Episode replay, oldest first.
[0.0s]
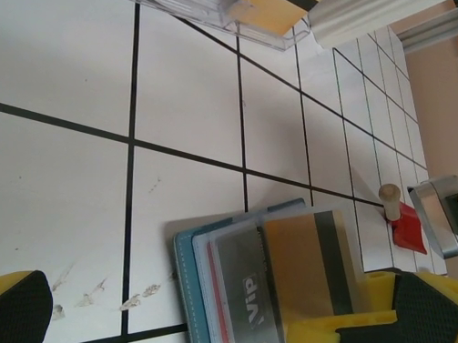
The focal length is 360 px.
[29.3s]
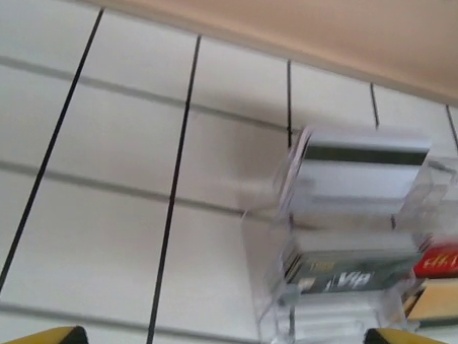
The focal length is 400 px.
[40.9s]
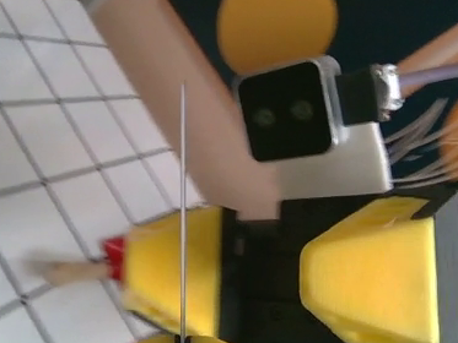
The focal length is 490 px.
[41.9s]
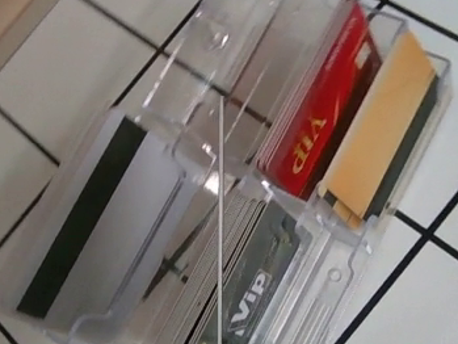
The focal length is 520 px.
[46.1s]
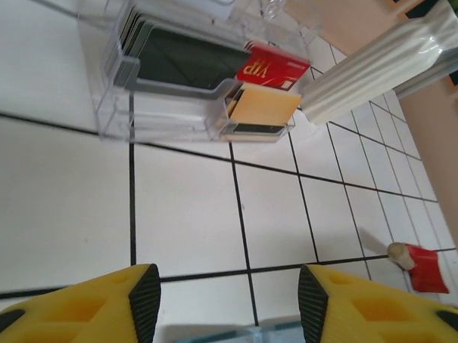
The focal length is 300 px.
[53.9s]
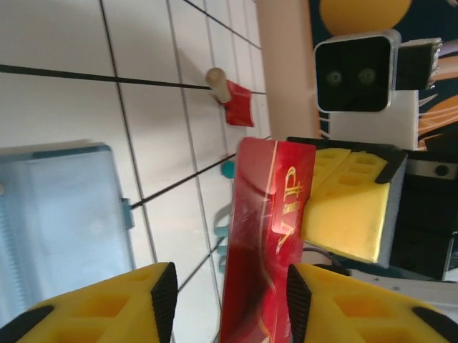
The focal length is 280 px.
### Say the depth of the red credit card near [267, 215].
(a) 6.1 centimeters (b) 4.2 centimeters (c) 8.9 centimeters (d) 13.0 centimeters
c

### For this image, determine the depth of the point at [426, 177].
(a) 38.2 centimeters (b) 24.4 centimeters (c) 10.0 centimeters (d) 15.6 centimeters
d

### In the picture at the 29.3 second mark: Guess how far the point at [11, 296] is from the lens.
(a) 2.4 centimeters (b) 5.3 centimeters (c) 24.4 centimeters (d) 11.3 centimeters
c

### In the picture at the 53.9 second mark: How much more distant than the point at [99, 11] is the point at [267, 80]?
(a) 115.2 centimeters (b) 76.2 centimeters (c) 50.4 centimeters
c

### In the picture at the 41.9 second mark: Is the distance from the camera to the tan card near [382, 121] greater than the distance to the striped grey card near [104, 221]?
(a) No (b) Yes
b

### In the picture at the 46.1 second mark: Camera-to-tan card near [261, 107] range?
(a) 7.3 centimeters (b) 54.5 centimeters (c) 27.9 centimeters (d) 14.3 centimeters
c

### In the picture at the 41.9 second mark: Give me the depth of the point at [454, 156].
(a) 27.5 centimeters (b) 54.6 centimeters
a

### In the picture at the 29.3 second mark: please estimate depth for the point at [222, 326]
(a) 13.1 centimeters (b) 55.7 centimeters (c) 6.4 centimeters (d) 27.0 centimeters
d

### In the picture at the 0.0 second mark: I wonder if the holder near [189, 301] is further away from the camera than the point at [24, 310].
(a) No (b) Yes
b

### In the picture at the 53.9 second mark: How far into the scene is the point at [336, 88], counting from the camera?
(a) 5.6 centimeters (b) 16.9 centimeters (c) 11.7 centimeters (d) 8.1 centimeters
b

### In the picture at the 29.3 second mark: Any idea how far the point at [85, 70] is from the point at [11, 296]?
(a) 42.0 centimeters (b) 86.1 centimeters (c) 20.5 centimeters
c

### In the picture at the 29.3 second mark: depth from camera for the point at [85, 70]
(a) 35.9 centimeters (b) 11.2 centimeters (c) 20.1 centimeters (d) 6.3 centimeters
a

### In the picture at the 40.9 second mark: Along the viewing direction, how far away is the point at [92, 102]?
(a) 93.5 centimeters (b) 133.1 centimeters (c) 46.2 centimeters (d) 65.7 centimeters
d

